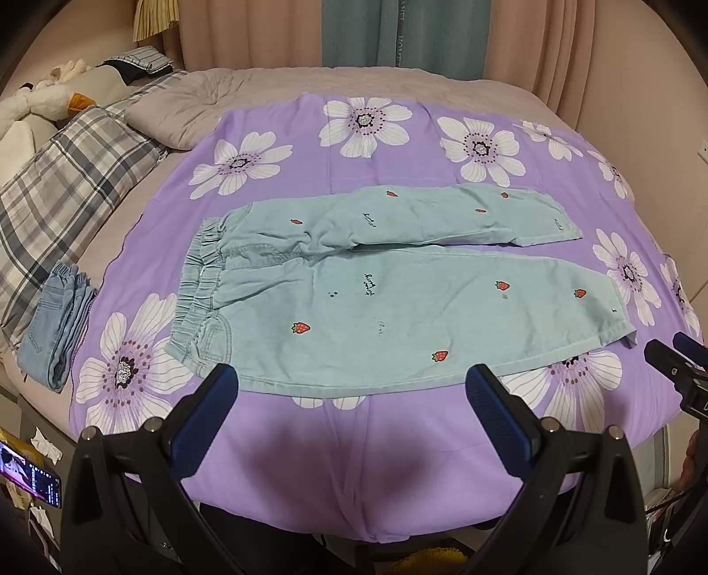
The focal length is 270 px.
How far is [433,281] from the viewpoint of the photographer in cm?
33.6

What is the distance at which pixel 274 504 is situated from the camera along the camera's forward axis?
18.2cm

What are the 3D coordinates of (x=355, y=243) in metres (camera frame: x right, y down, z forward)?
(0.001, -0.059, 0.345)

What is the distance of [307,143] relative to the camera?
1.913 feet

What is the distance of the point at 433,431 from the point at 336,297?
189 millimetres

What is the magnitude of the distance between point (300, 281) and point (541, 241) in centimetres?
41.4

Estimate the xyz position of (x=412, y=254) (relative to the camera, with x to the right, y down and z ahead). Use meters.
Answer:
(0.078, -0.047, 0.360)

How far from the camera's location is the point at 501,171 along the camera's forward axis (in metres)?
0.526

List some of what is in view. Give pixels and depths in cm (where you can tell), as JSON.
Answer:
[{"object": "purple sheet", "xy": [398, 465], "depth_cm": 21.0}, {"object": "lit phone screen", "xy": [31, 473]}]

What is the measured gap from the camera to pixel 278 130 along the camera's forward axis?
0.598 m

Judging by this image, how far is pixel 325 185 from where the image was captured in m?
0.480

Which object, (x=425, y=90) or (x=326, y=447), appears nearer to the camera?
(x=326, y=447)

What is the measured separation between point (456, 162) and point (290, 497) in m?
0.646

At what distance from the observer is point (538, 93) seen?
3.120 ft

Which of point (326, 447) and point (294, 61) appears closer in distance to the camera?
point (326, 447)

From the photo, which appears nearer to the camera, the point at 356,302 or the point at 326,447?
the point at 326,447

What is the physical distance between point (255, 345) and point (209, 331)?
6.5 centimetres

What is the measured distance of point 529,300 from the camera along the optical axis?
319mm
